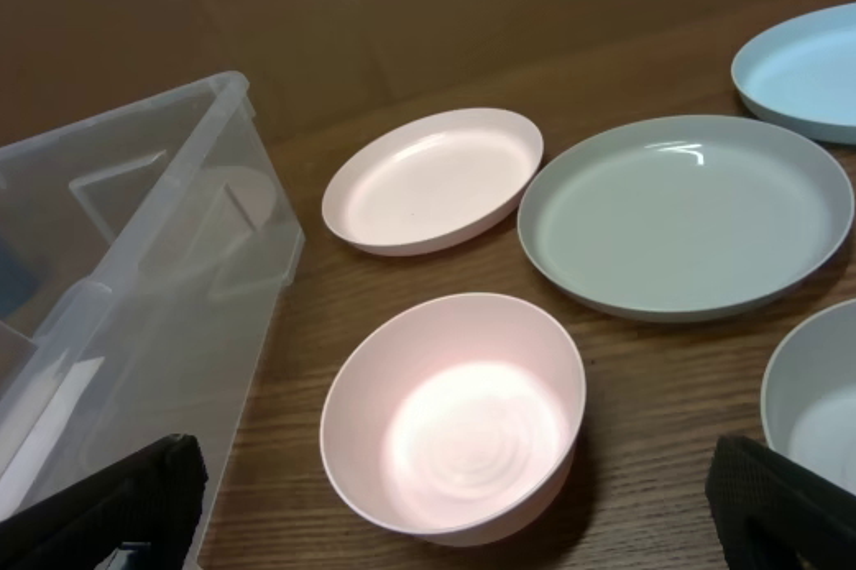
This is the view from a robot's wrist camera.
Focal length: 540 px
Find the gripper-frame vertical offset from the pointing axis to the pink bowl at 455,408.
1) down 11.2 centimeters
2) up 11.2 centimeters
1
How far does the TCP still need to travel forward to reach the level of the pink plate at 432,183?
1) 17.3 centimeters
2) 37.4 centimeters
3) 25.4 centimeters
2
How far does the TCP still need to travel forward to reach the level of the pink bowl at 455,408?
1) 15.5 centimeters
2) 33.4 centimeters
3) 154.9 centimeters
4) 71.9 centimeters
1
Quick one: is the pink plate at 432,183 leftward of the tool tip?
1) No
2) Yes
2
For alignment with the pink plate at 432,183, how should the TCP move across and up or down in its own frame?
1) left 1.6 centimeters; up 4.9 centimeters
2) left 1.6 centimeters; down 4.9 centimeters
2
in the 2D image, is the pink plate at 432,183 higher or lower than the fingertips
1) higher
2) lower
1
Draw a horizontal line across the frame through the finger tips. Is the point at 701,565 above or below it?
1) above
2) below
2
